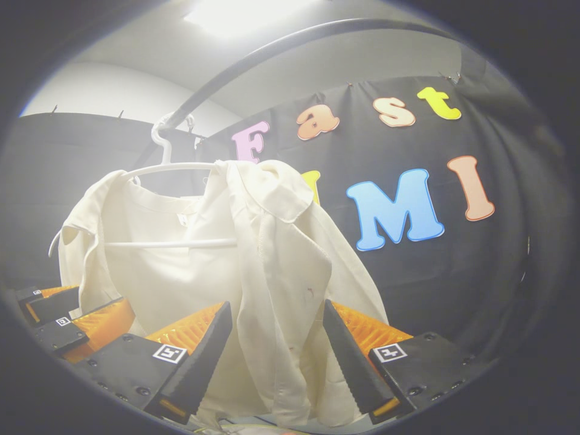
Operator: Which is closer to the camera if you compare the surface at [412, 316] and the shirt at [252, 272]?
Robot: the shirt at [252, 272]
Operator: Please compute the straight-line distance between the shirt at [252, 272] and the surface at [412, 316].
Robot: 69.2cm
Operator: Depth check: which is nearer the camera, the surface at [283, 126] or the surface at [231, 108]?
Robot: the surface at [283, 126]
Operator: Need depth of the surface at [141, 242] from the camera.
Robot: 16.2cm
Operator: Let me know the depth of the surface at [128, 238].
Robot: 15.7cm
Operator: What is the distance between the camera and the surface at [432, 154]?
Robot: 57.1cm
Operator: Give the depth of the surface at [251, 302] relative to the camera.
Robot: 14.3cm
